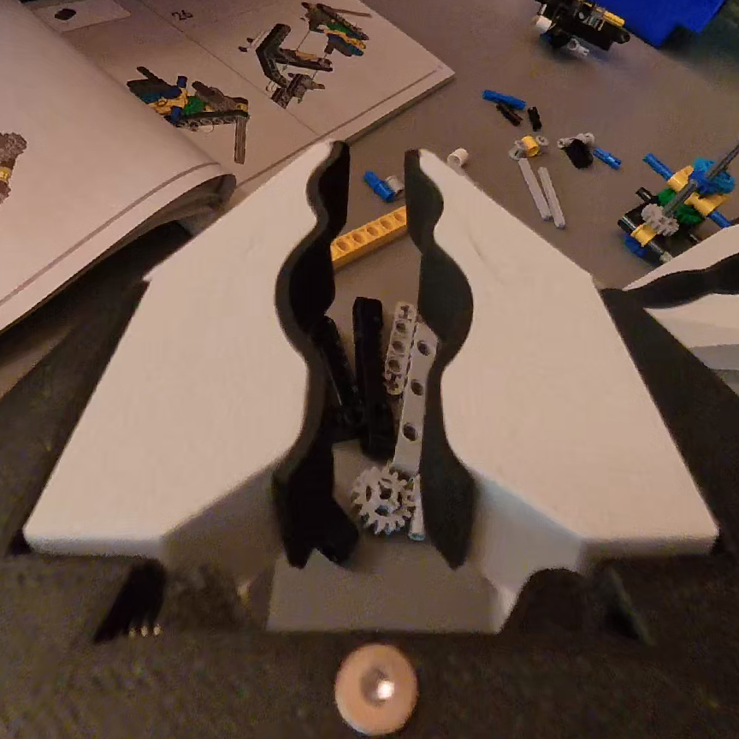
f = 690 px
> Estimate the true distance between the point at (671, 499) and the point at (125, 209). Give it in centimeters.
16.9 centimeters
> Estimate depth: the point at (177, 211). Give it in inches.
8.2 inches
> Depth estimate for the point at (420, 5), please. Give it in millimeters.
385 millimeters
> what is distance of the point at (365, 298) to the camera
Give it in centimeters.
24.4 centimeters
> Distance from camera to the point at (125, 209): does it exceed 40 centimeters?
No
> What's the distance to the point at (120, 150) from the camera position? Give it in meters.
0.200 meters
